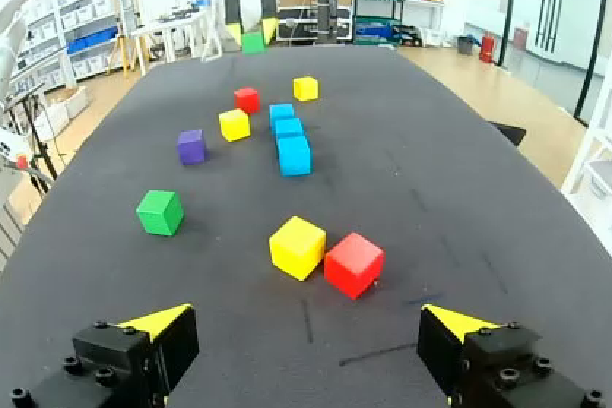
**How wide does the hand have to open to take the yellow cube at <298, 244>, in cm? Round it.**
4 centimeters

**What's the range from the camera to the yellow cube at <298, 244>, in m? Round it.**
0.22 meters

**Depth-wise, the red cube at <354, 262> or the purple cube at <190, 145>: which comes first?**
the red cube

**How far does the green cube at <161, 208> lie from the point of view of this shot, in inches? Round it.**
10 inches

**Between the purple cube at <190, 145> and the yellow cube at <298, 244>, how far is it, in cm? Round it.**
20 centimeters

